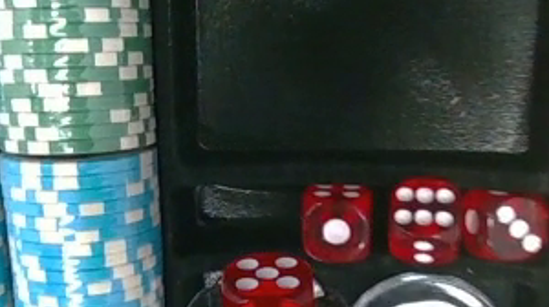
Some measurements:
[INFO] viewer distance to the red die near [421, 212] (m): 0.181
[INFO] the red die near [421, 212] aperture needed (m): 0.017
